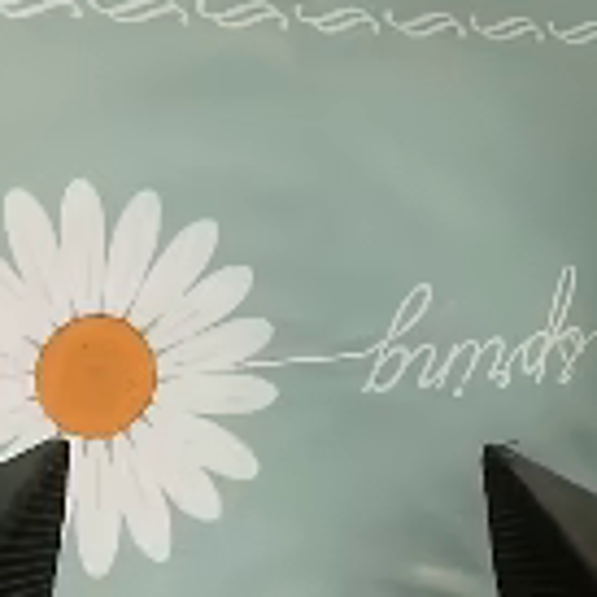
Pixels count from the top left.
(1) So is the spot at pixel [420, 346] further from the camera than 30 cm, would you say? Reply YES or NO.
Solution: YES
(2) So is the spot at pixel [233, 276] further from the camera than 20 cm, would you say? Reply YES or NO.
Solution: YES
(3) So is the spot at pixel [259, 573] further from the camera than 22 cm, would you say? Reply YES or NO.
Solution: YES
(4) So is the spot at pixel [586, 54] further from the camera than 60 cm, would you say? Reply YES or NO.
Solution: NO
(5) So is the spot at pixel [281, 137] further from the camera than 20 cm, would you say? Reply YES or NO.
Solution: YES
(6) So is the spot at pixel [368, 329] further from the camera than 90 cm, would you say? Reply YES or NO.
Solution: NO
